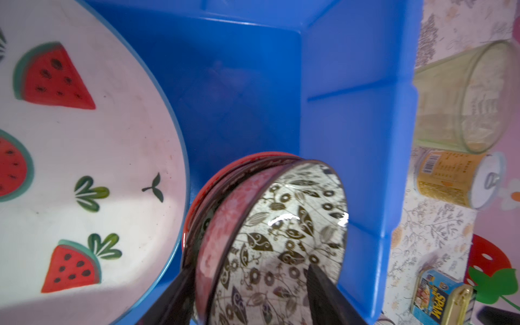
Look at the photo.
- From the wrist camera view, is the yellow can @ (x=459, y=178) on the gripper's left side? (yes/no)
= no
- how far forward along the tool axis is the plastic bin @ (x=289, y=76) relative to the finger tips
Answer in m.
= 0.14
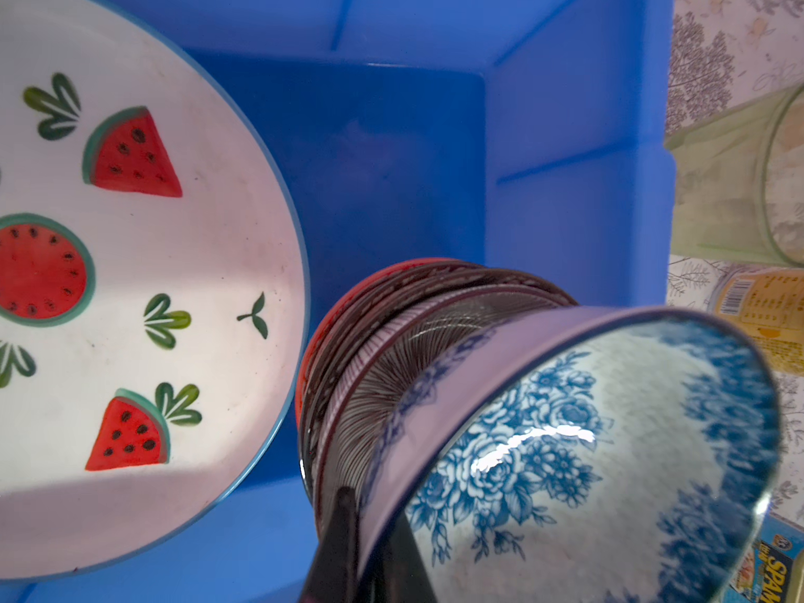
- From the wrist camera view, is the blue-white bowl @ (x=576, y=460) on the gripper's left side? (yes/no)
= no
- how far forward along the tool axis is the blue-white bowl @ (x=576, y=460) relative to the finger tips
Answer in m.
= 0.03
